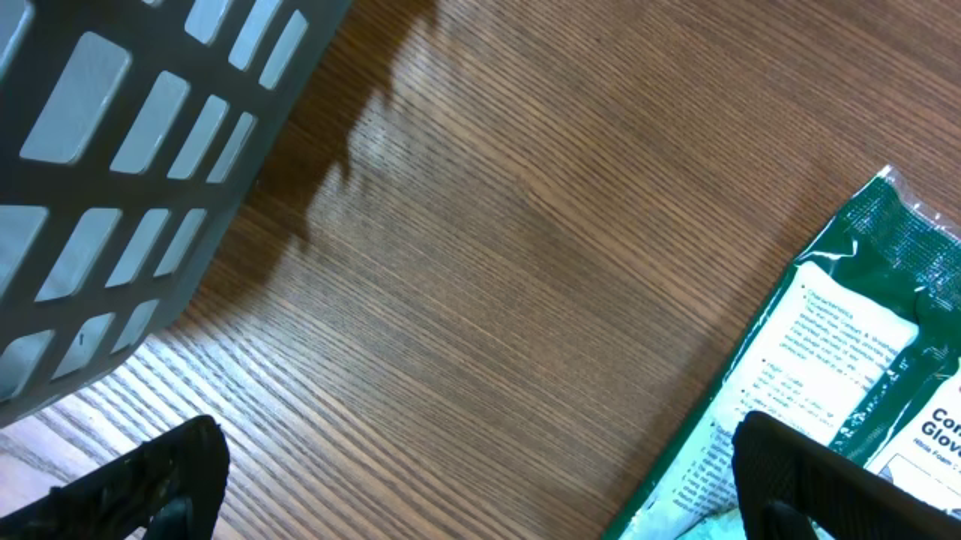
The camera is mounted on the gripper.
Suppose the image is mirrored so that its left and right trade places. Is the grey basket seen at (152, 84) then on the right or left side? right
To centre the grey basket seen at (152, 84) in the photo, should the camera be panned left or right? left
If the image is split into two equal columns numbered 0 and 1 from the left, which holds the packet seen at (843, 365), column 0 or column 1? column 1
